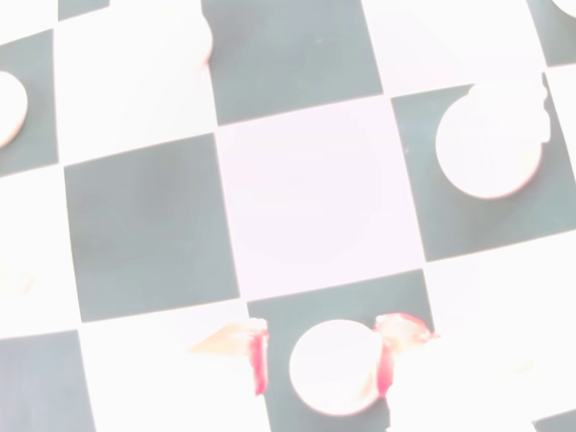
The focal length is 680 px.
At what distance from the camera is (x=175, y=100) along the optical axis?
0.477ft

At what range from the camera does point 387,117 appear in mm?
140

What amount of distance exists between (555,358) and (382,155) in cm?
5.6

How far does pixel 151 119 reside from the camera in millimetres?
145

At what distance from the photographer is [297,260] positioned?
0.137 meters

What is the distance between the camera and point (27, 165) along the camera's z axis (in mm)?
146

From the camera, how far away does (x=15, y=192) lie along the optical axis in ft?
0.477

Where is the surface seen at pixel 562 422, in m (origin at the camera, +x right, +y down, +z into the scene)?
(0.057, 0.044, 0.126)

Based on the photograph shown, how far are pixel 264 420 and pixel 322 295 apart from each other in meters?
0.028

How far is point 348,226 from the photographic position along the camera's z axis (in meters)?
0.137

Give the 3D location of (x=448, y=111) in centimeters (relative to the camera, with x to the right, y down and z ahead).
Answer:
(3.2, -2.1, 13.0)

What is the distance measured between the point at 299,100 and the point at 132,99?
0.123ft

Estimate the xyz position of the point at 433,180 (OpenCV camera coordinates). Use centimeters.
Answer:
(3.0, -0.7, 13.7)

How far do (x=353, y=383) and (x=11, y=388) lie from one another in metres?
0.076

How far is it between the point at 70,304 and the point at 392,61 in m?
0.087

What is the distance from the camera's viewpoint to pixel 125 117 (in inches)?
5.74

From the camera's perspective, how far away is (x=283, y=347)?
5.29 inches

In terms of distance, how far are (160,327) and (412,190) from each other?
59 millimetres
